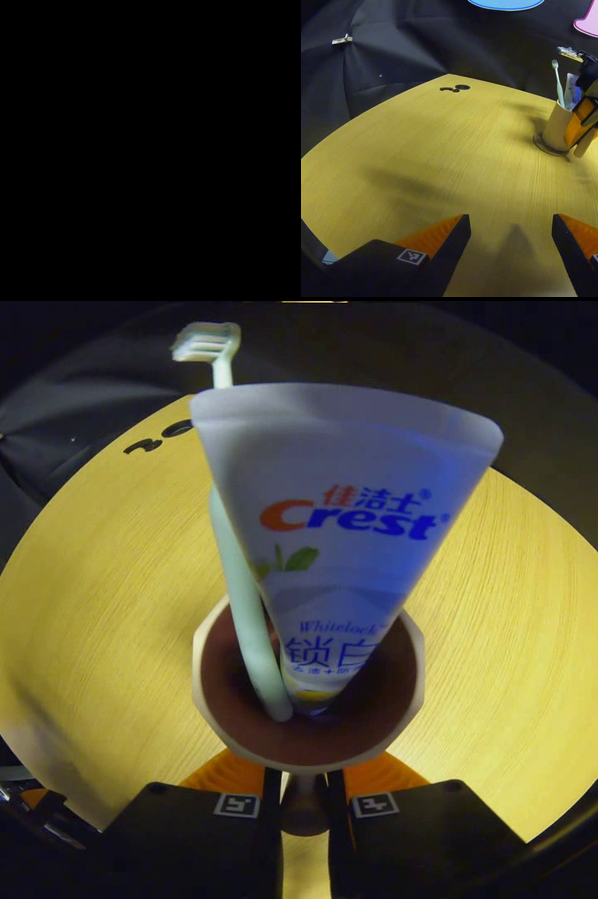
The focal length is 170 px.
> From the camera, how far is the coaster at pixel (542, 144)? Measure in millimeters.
About 308 millimetres.
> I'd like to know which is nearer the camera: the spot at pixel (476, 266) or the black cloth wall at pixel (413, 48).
The spot at pixel (476, 266).
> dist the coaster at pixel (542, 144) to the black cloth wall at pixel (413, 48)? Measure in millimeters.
About 594 millimetres.
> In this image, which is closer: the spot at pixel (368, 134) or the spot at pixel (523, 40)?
The spot at pixel (368, 134).
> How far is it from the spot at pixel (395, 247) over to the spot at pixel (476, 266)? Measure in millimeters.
About 105 millimetres.
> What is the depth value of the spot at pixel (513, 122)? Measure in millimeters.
About 382 millimetres.
